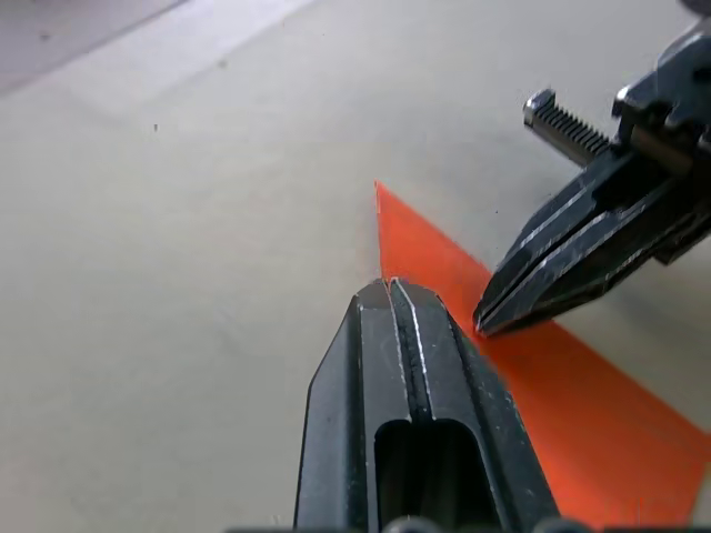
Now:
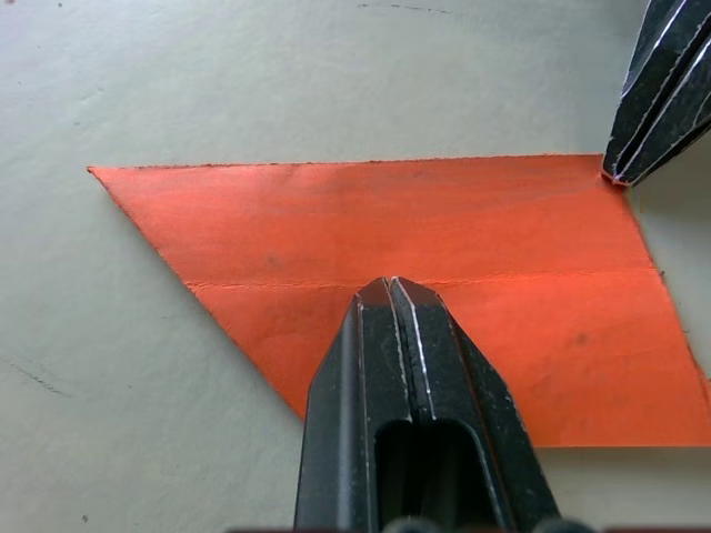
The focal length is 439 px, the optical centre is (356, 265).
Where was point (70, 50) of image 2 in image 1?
[261, 114]
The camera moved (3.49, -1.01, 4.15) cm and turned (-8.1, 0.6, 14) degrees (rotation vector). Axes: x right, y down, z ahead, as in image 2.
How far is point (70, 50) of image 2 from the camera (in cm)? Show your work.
In image 1: (261, 114)
Lens distortion: small
With the camera's turn undone = (261, 114) rotated by (8.1, -0.6, -14) degrees = (207, 71)
Shift in x = 207 - 70 = 137 px
Pixels from centre = 207 - 356 = -149 px
Depth = (focal length * move right - pixels from centre * move ahead) / shift = (439 * 3.49 - (-149) * 4.15) / 137 = (1532.11 - (-618.35)) / 137 = 2150.46 / 137 = 15.7 cm
